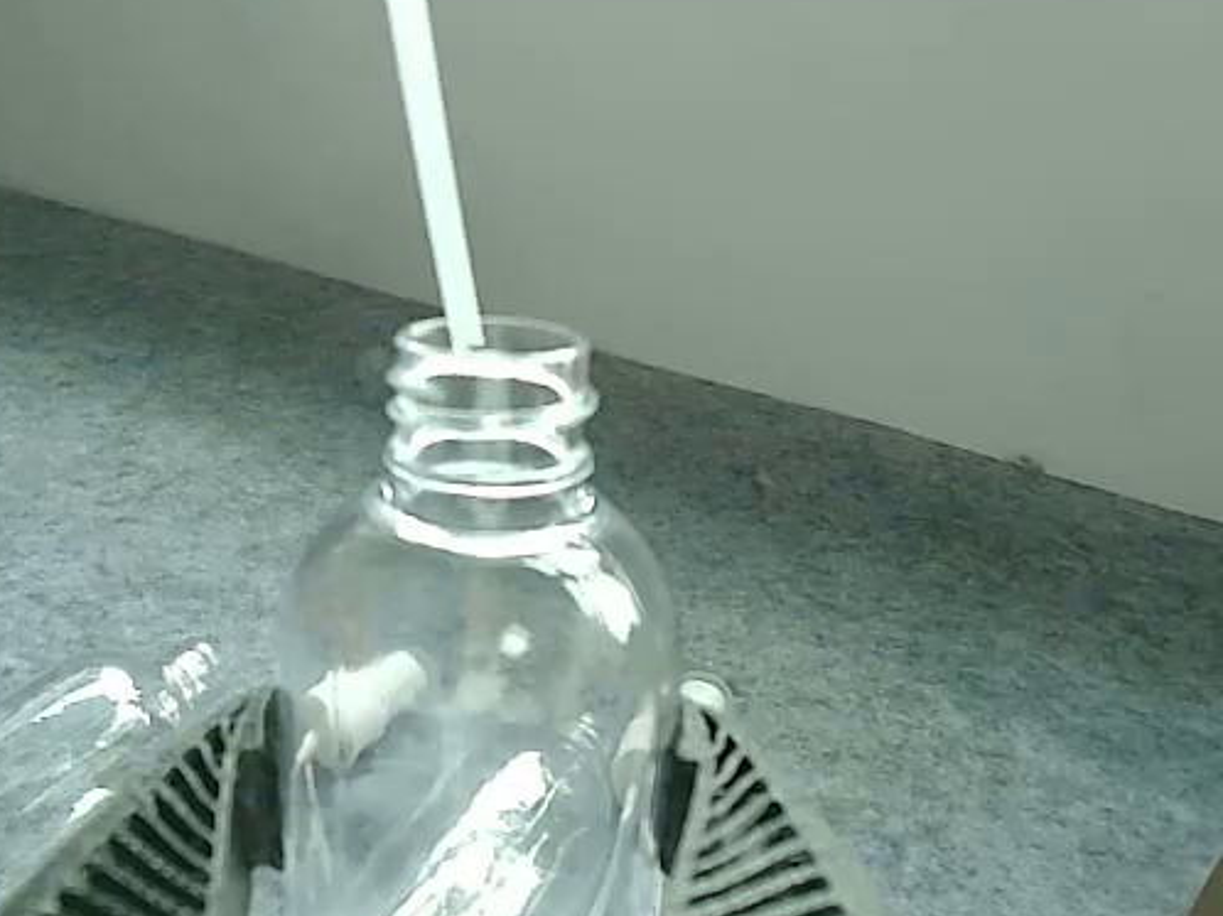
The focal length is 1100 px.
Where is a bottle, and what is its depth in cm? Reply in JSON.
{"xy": [477, 642], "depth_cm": 11.5}
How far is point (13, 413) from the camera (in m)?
0.416
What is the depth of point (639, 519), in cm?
38.6
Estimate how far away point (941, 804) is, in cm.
28.6
